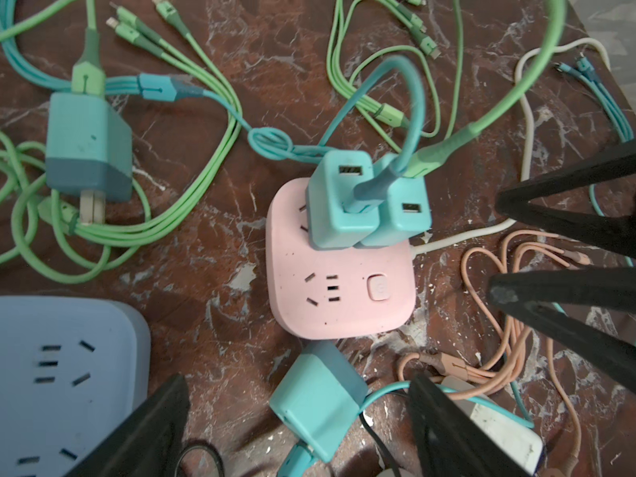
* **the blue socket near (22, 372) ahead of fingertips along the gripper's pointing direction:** 0.8 inches
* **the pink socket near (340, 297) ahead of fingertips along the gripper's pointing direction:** 2.8 inches
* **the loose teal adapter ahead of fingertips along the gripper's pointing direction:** 1.3 inches
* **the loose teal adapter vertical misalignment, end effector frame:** 2.1 inches down
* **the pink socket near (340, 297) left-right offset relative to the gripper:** 1.1 inches to the right
